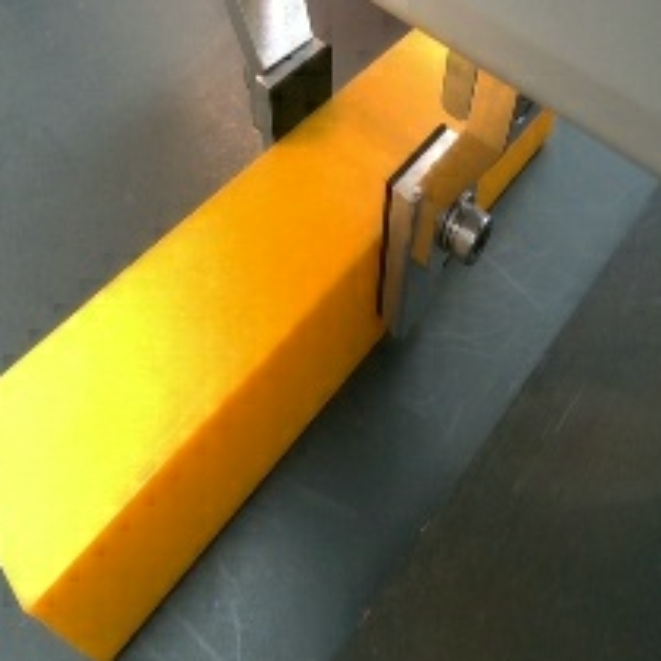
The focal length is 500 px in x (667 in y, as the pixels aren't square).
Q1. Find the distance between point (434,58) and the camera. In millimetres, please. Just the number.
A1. 147

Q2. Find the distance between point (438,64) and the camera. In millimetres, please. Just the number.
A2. 146

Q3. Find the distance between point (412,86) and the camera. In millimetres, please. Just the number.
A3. 143

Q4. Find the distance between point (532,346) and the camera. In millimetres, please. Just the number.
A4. 154

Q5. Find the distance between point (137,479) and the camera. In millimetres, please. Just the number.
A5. 89

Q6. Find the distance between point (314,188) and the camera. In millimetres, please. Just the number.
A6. 122

